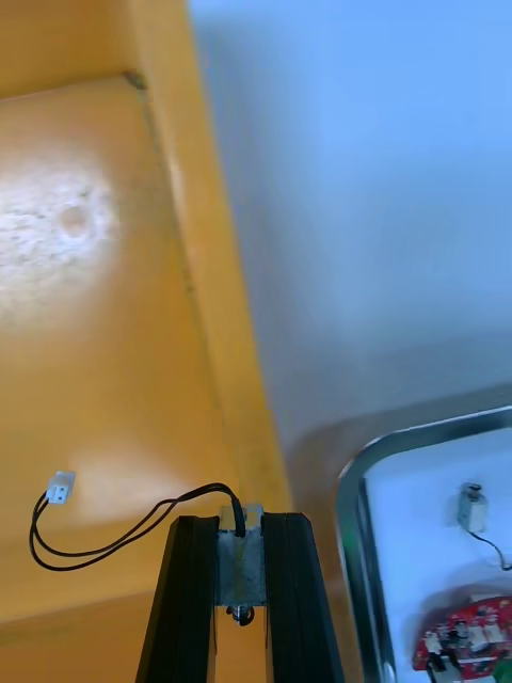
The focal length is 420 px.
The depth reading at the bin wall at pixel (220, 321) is 141 mm.
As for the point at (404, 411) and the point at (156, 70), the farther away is the point at (404, 411).
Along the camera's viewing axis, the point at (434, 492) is 244 mm out.
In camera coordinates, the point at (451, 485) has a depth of 244 mm.
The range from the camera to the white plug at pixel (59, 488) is 225 mm.
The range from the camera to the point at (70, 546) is 236 mm.
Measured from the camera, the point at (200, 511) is 236 mm away.
